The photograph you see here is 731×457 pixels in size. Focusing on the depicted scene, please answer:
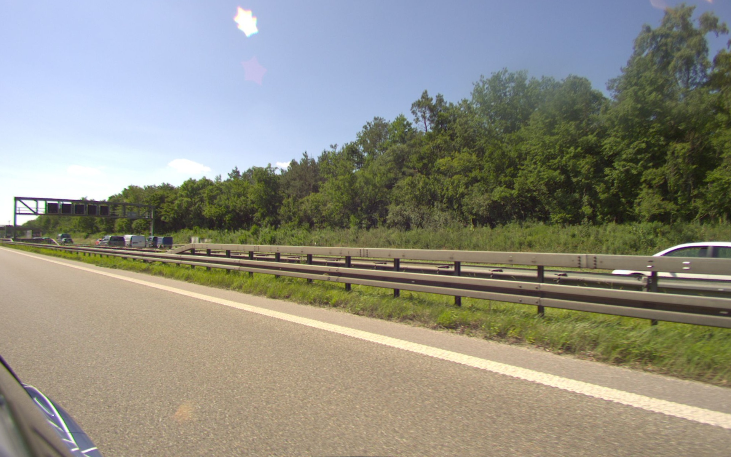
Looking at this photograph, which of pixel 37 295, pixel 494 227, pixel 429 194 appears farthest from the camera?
pixel 429 194

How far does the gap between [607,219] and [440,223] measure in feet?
43.2

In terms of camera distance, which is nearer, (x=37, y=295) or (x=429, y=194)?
(x=37, y=295)

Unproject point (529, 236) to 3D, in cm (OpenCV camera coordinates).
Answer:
(1282, 69, 2875)

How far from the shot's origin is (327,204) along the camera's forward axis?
49542 millimetres

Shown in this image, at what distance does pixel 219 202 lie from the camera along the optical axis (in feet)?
204

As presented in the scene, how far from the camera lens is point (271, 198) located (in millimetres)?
58568

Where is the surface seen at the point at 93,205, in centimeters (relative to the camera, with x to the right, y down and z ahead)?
(-5070, -406, 7228)

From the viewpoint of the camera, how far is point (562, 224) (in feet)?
94.5

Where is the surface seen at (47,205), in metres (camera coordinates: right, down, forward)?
(-54.33, -3.67, 65.93)

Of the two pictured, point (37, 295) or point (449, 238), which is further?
point (449, 238)

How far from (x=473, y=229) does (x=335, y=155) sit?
32175 mm

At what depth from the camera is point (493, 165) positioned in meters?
35.7

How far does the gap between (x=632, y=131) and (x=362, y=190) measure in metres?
25.2

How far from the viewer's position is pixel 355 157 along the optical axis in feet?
189

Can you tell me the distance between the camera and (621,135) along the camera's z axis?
27.2 meters

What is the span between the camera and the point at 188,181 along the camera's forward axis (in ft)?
247

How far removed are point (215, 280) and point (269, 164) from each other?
2006 inches

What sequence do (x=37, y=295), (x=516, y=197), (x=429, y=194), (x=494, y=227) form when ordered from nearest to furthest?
(x=37, y=295), (x=516, y=197), (x=494, y=227), (x=429, y=194)

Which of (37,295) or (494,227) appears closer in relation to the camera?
(37,295)

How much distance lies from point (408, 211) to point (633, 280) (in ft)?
118

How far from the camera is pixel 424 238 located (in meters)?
34.0

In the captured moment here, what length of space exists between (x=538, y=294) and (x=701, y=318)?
1.66 meters
